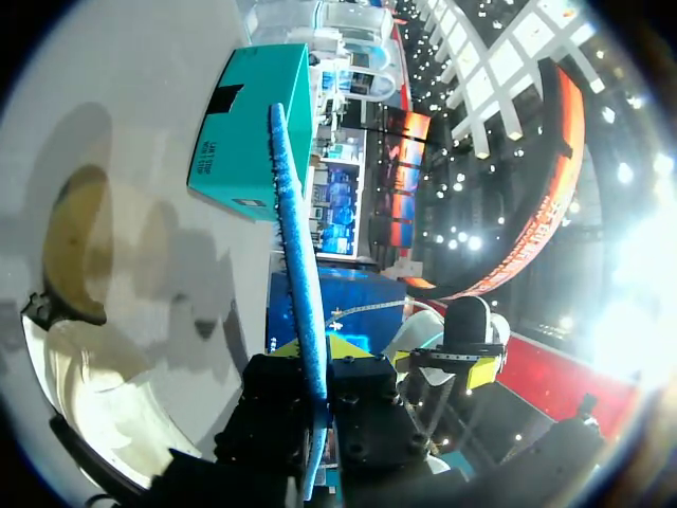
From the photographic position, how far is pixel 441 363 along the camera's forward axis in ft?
0.816

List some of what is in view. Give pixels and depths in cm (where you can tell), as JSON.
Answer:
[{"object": "insole", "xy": [296, 264], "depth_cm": 5.7}, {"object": "shoe", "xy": [95, 391]}]

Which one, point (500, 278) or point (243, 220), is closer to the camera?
point (243, 220)

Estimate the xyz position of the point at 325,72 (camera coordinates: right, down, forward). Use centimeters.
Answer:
(-15.4, -445.6, 419.2)

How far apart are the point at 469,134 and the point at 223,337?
21.195 ft

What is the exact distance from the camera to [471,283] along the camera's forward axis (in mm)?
4168

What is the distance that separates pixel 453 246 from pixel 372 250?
2447 millimetres

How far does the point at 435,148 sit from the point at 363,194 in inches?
109.02

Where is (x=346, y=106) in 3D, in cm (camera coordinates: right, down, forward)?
(45.9, -453.5, 583.5)

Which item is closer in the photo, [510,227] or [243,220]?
[243,220]

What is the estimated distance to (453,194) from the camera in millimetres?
5398

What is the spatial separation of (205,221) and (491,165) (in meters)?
5.688

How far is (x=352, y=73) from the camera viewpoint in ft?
13.554

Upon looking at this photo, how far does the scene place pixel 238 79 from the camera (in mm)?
265

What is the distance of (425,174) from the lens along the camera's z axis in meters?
6.233

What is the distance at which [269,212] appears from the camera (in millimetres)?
472

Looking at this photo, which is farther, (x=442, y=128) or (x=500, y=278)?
(x=442, y=128)

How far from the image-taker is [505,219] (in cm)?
363.7
